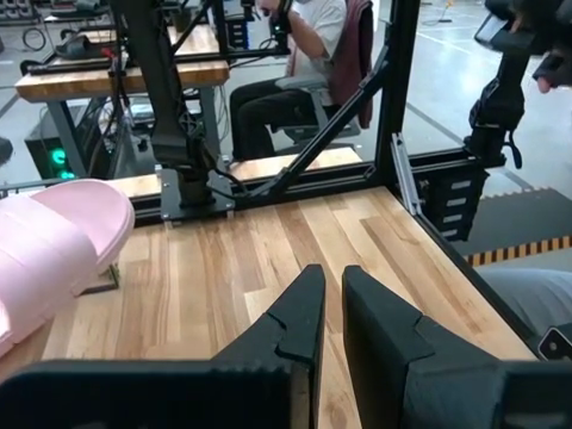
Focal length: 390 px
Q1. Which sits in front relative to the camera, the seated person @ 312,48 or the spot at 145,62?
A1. spot at 145,62

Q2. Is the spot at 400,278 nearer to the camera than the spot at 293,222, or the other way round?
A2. spot at 400,278

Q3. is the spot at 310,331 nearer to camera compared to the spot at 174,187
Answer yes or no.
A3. yes

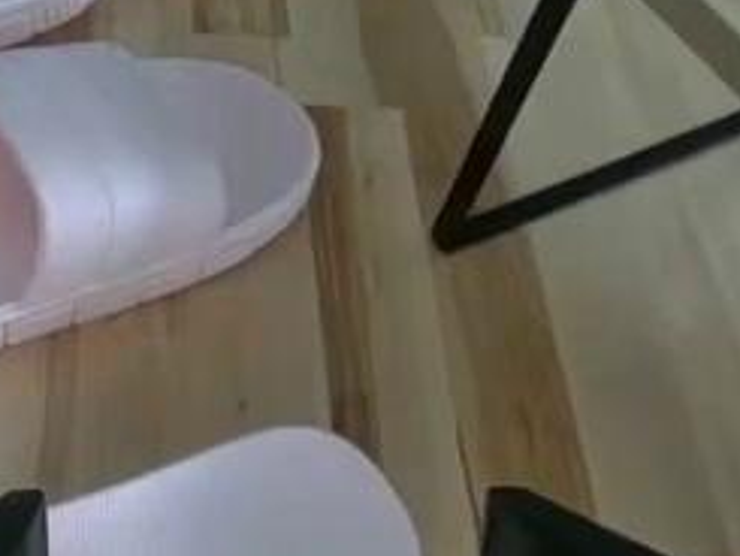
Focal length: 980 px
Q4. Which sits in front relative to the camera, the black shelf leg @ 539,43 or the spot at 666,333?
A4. black shelf leg @ 539,43

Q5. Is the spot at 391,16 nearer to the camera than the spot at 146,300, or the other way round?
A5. spot at 146,300

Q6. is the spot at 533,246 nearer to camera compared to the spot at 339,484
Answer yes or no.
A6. no

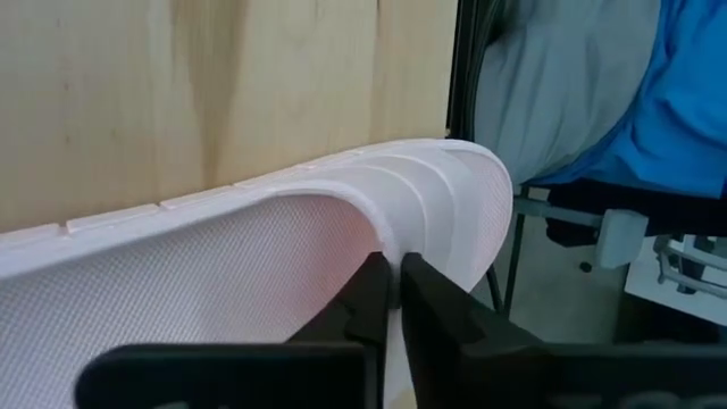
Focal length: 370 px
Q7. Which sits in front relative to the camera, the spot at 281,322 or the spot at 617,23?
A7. spot at 281,322

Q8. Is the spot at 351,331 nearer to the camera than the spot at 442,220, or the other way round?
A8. spot at 351,331

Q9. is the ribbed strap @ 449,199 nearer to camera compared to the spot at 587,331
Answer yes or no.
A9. yes

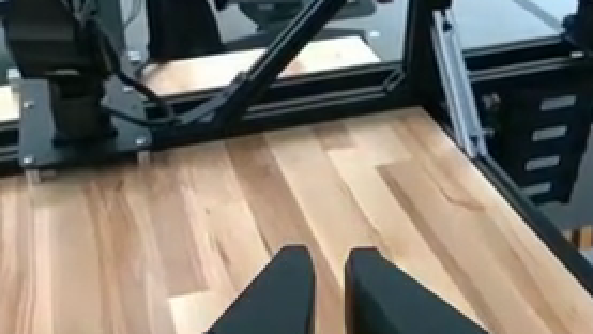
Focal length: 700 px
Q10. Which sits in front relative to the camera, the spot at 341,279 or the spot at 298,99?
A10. spot at 341,279

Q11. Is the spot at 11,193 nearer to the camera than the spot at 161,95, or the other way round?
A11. spot at 11,193

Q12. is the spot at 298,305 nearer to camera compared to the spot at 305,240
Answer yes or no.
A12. yes

